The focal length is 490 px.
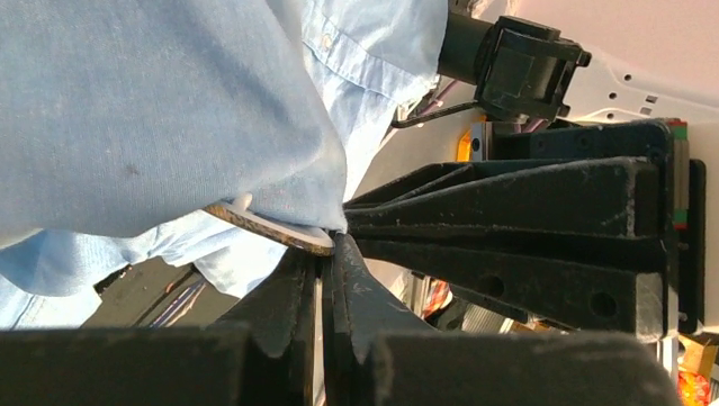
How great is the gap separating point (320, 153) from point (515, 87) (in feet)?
1.183

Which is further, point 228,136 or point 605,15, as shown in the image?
point 605,15

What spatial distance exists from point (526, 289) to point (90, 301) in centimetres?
22.9

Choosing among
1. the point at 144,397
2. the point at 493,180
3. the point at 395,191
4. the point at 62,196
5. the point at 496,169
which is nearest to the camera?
the point at 144,397

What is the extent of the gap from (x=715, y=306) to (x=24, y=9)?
0.611 ft

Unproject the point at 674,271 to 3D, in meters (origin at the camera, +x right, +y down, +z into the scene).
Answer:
(0.084, 0.018, 0.134)

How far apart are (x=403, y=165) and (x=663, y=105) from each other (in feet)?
0.925

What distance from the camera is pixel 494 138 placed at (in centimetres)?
20.9

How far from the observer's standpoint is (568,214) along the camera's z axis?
0.142m

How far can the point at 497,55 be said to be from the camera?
0.454 meters

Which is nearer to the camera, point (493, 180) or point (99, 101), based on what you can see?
point (99, 101)

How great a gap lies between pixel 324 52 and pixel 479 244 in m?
0.239

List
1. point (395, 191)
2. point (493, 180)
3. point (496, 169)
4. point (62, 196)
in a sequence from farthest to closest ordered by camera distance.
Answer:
1. point (395, 191)
2. point (496, 169)
3. point (493, 180)
4. point (62, 196)

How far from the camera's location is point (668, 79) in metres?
0.420

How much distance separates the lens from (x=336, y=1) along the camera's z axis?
1.140ft

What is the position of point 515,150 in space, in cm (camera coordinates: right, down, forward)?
(6.5, -2.2, 20.5)

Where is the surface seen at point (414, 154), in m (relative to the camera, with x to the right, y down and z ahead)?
(0.070, -0.063, 0.625)

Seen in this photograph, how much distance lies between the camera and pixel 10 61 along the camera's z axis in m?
0.100

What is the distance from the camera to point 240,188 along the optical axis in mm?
117

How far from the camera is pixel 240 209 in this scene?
11.8cm

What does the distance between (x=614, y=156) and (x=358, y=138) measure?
0.943ft

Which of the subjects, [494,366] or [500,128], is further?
[500,128]

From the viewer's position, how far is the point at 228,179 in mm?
115
